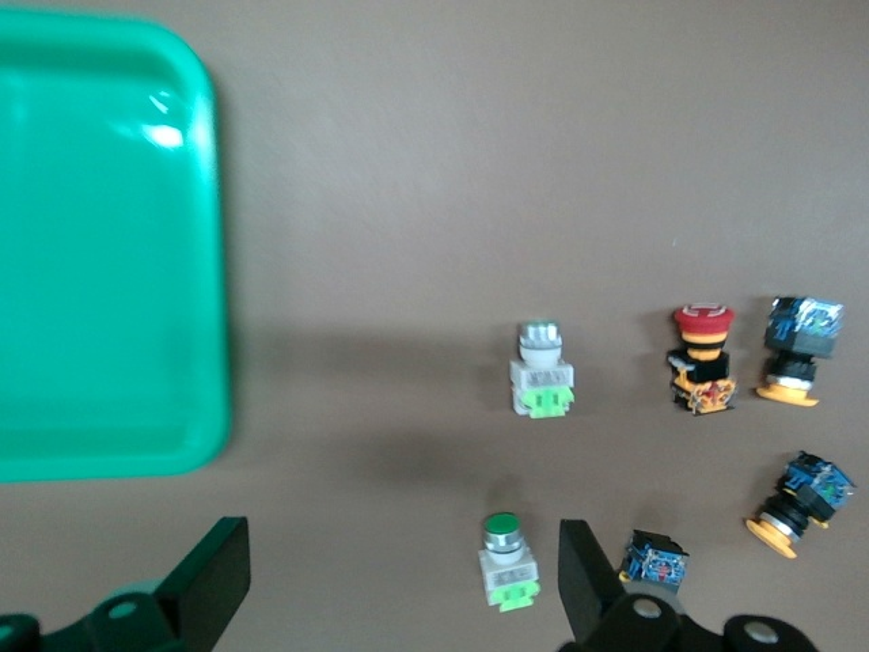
How much more must the gripper move forward for its fingers to be level with the tray at <116, 379>?
=> ~178 mm
Relative to my fingertips, how far to the side is the tray at <116, 379>?
=> 201 mm to the left
up or down in the cam view to aim at the tray at <116, 379>
=> up
